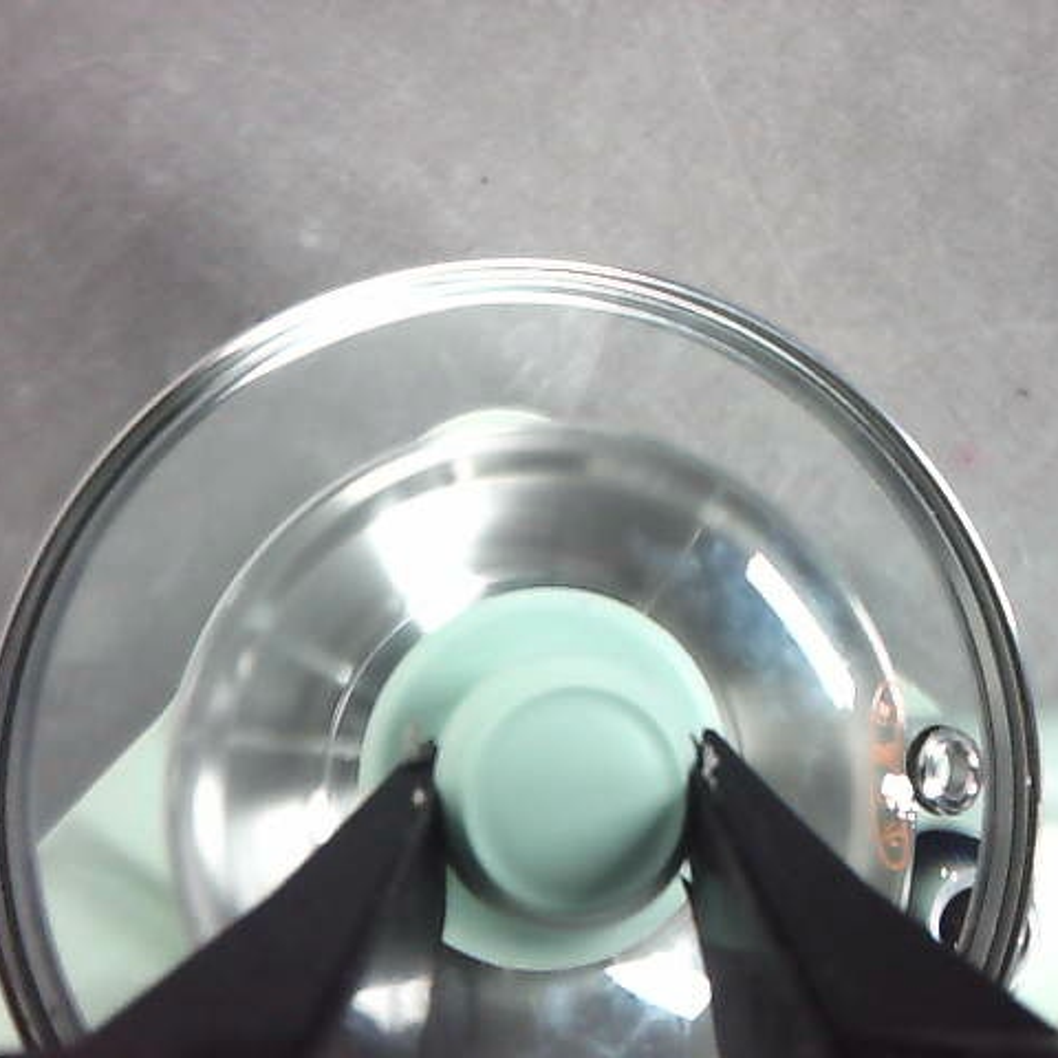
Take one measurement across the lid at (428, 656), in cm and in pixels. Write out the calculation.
True size ≈ 15.0 cm
Edge pixels: (1, 656), (1015, 656)
Size in the image = 1015 - 1 = 1014 px
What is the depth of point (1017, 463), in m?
0.387
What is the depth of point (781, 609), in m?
0.169
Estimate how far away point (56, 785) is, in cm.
32.6
